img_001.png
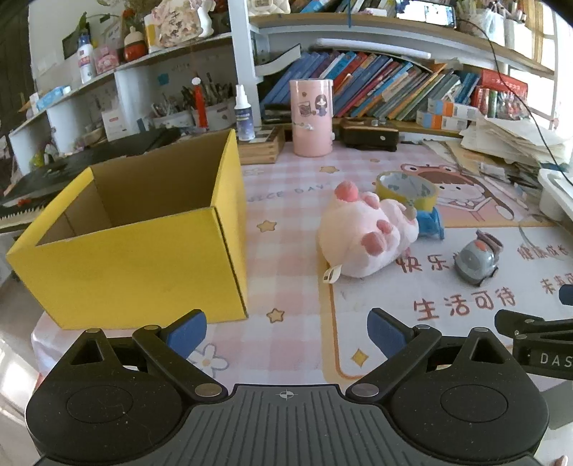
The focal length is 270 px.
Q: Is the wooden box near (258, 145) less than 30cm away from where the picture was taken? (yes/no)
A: No.
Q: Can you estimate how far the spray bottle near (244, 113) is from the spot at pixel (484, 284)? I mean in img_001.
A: About 48.2cm.
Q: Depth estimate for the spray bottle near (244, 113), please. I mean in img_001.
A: About 46.7cm.
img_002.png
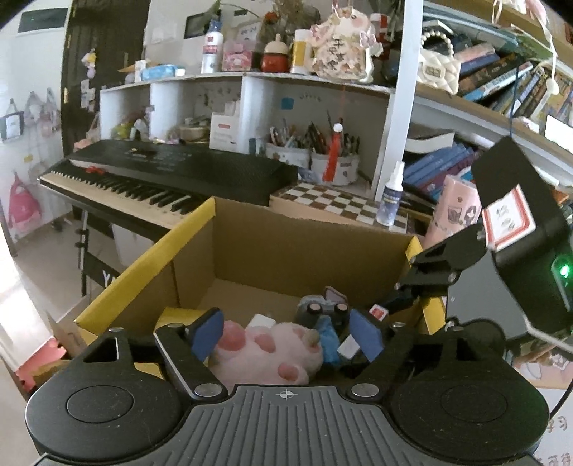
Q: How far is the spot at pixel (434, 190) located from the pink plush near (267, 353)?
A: About 58.2cm.
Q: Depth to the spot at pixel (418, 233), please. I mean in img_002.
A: About 54.6cm.
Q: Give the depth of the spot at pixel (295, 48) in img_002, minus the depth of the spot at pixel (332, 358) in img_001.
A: 32.3cm.
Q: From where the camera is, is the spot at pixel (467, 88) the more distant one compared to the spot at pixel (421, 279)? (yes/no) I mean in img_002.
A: Yes.
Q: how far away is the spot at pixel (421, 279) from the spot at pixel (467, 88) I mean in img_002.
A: About 54.5cm.
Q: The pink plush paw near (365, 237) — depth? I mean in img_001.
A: About 21.6cm.
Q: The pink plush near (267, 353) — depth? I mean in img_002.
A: About 18.1cm.
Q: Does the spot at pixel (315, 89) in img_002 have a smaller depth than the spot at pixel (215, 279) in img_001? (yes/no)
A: No.
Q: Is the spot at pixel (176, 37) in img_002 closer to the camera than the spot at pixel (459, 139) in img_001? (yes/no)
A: No.
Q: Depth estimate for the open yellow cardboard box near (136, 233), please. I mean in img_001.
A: About 16.0cm.
